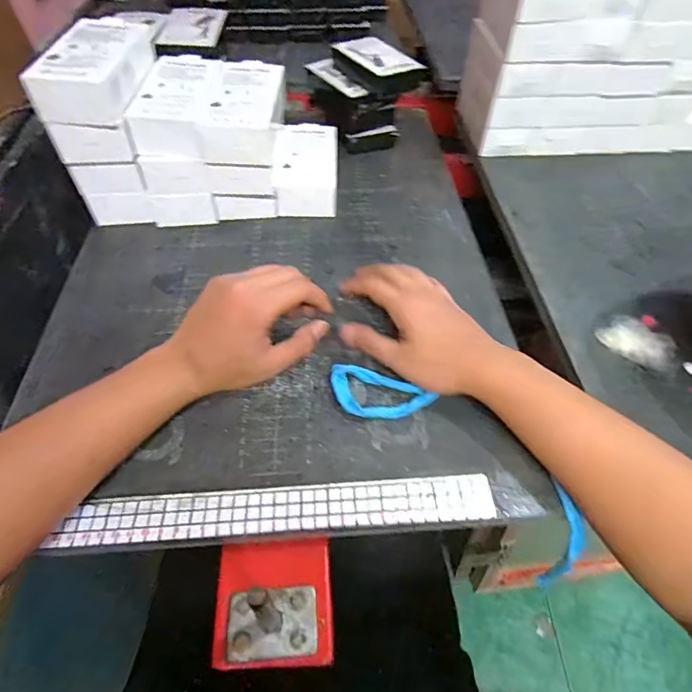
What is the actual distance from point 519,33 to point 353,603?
0.640 metres

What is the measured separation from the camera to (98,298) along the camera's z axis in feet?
1.469

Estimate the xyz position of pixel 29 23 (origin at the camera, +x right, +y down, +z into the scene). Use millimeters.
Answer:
(-720, -734, 1032)

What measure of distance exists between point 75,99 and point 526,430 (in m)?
0.491

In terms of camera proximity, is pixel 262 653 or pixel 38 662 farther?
pixel 38 662

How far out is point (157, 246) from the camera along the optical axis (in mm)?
516

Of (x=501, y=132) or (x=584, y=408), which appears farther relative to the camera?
(x=501, y=132)

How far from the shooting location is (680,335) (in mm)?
421

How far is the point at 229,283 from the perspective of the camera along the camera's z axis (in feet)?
1.200

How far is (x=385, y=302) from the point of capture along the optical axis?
396mm

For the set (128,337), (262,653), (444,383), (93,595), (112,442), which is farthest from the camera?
(93,595)

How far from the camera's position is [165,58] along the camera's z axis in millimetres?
524

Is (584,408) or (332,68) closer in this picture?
(584,408)

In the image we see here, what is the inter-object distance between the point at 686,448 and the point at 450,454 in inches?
7.45

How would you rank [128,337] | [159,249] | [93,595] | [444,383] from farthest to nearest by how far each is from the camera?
[93,595] → [159,249] → [128,337] → [444,383]

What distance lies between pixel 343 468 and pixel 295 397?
0.077m

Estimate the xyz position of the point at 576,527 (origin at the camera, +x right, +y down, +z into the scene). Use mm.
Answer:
(168, 132, 330)

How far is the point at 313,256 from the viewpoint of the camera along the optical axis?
0.502 meters

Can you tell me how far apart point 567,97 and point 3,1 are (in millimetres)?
1093

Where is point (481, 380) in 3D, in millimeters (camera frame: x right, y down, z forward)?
(110, 28, 369)

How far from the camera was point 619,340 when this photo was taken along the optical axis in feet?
1.384

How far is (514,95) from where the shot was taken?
22.17 inches

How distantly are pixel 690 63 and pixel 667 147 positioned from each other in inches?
4.30
